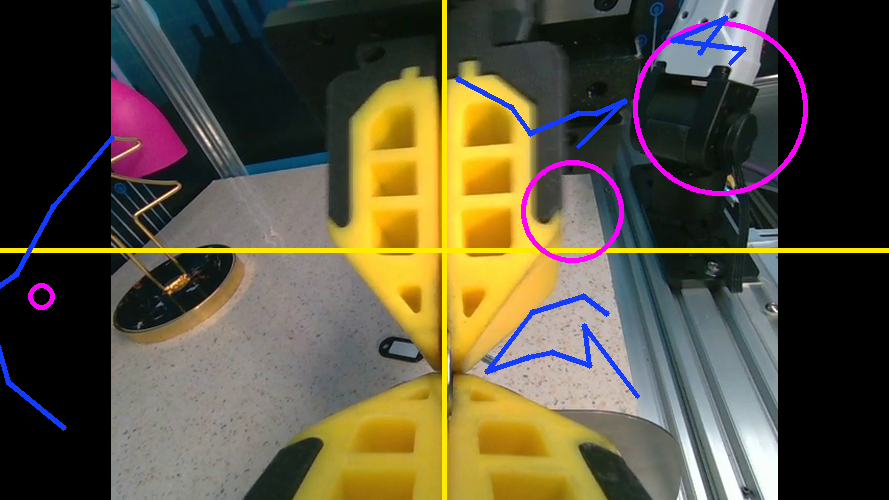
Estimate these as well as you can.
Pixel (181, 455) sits 343 millimeters from the camera.
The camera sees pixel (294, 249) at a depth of 545 millimeters.
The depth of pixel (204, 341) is 448 millimeters.
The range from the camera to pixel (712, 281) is 345 millimeters.
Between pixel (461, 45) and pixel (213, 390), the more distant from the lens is pixel (213, 390).
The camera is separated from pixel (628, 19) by 105 millimeters.
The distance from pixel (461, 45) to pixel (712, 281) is 348 millimeters.
